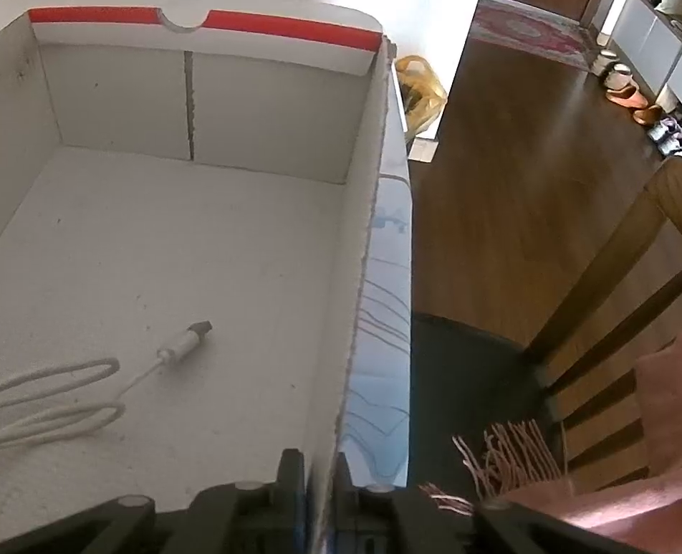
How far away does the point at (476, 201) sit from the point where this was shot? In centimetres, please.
About 153.4 cm
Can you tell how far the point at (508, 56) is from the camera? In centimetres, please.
About 221.5 cm
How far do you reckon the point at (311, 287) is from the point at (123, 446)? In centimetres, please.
About 12.8 cm
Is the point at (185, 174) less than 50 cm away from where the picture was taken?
Yes
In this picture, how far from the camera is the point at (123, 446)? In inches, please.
About 8.5 in
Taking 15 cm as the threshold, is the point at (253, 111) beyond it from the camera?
Yes
